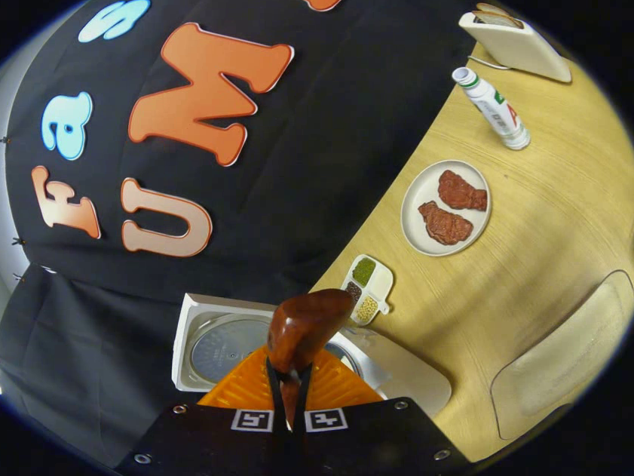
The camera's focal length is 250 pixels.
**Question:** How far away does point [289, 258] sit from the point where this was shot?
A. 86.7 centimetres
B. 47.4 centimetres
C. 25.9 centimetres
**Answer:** A.

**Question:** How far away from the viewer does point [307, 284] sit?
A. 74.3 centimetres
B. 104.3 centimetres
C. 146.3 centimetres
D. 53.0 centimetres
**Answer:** B.

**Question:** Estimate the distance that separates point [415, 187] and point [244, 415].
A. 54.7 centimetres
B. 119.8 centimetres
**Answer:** A.

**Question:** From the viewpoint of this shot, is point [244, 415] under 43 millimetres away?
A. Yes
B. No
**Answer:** B.

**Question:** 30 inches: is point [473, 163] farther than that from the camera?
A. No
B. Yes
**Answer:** A.

